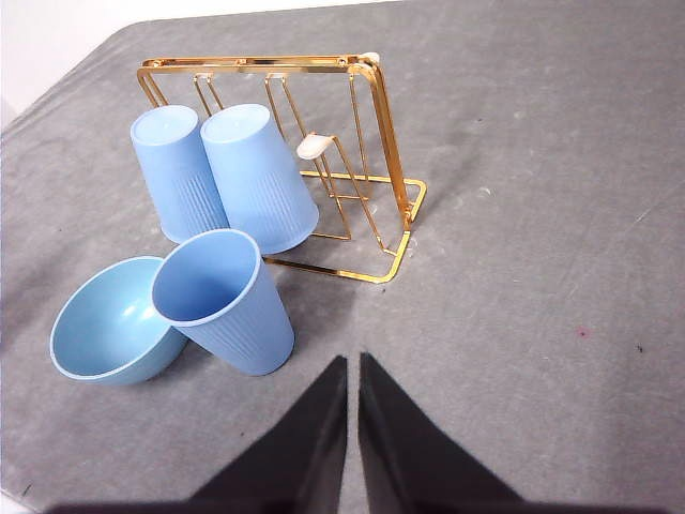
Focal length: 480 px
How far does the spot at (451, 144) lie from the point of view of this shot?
514 millimeters, roughly.

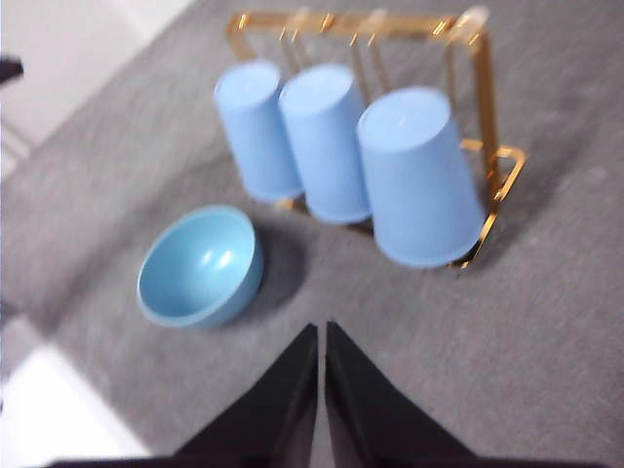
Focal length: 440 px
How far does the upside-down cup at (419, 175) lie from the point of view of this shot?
265 millimeters, roughly.

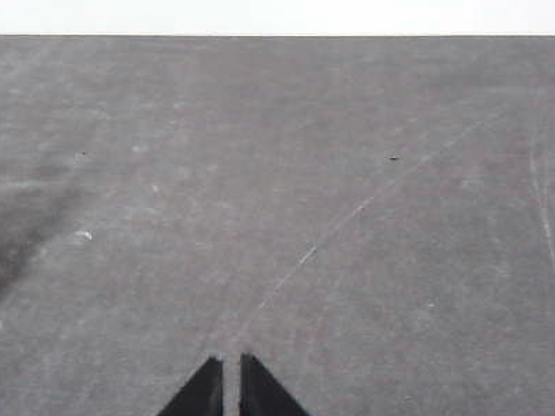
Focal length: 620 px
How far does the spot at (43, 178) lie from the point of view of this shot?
415 millimeters, roughly.

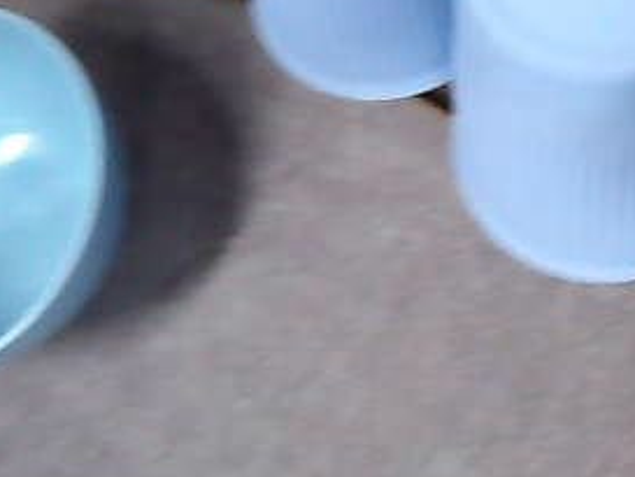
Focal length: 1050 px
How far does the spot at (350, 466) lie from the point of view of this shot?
326 millimeters, roughly.

